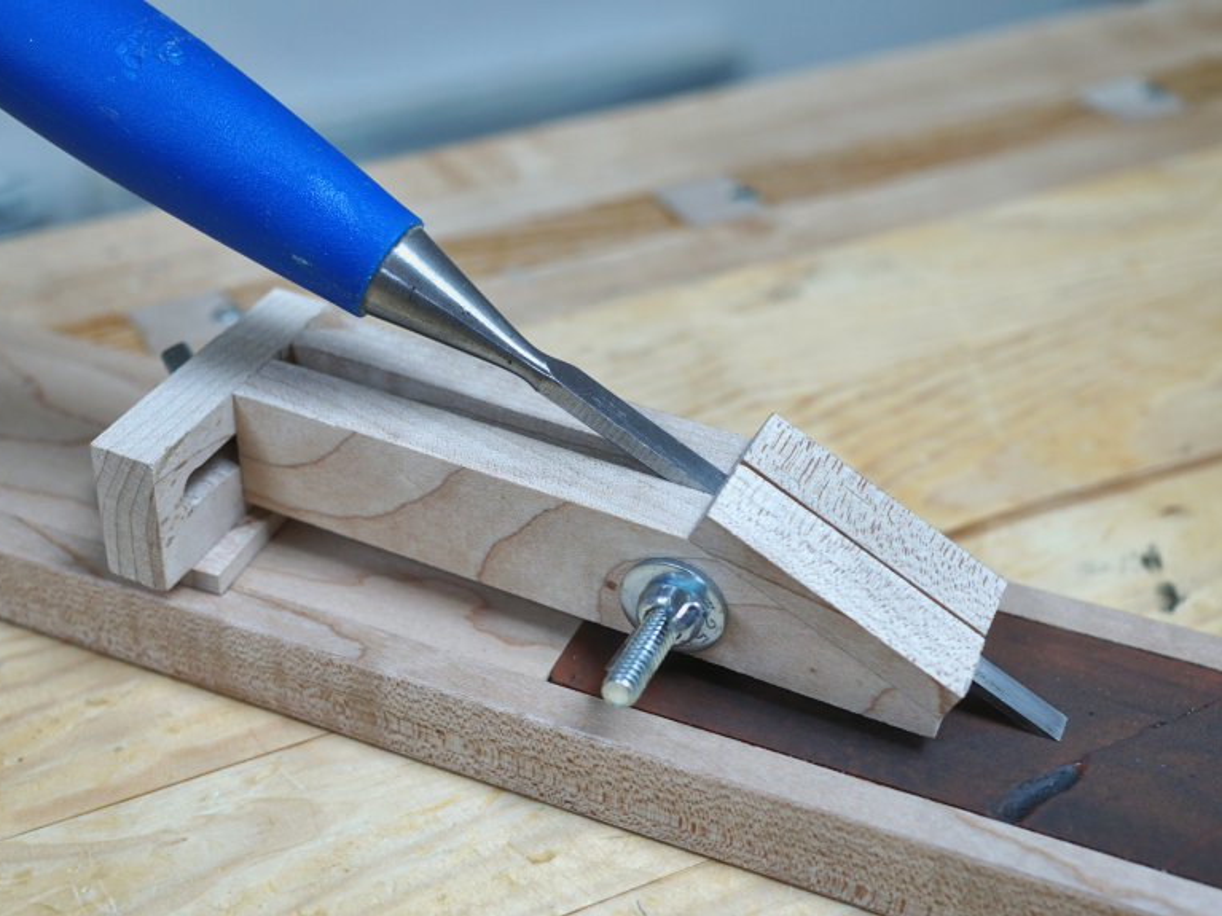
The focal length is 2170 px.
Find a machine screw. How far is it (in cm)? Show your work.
Pixel: (661, 623)
Opposite edges: (611, 703), (697, 569)
Apparent size = √((697 − 611)² + (703 − 569)²) = 159 px
Actual size ≈ 3.0 cm
Depth = focal length × actual size ÷ apparent size = 2170 × 3.0 ÷ 159 = 40.9 cm
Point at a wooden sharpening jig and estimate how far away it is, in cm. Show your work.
Pixel: (547, 515)
Opposite edges: (133, 411), (1057, 714)
Apparent size = √((1057 − 133)² + (714 − 411)²) = 972 px
Actual size ≈ 18.7 cm
Depth = focal length × actual size ÷ apparent size = 2170 × 18.7 ÷ 972 = 41.7 cm
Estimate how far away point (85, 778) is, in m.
0.428
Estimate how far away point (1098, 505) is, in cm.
50.5
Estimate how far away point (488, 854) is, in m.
0.418
